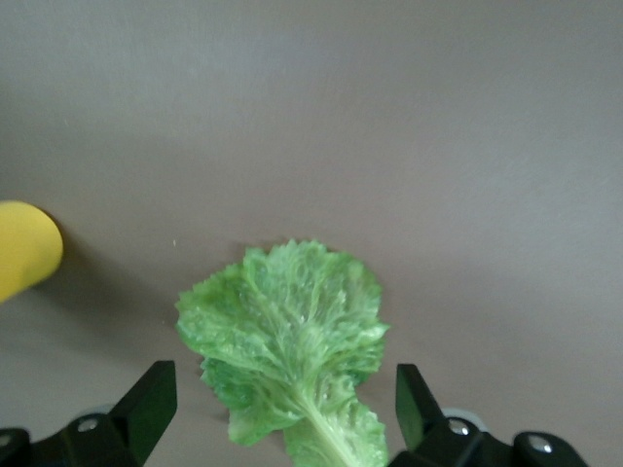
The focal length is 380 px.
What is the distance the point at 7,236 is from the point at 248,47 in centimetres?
15.0

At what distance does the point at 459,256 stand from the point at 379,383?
93mm

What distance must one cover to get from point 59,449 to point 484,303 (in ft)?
0.697

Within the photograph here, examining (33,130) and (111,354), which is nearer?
(33,130)

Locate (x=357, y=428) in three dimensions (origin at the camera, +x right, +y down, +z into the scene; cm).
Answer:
(2.6, 11.4, 22.0)

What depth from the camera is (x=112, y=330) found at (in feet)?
0.732

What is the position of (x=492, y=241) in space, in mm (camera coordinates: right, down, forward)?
(104, 4, 219)

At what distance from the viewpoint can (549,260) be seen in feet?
0.727

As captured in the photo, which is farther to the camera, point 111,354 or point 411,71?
point 111,354

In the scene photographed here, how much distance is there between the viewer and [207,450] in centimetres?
23.9

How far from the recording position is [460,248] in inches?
8.62

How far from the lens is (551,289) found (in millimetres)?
225

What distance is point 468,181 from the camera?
0.696 feet

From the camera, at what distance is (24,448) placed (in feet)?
0.325

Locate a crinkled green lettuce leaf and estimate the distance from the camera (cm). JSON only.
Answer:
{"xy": [287, 332], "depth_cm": 20.6}

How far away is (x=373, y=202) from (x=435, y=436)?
13.4cm

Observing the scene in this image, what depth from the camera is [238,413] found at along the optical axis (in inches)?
8.84

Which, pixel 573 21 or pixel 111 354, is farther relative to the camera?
pixel 111 354
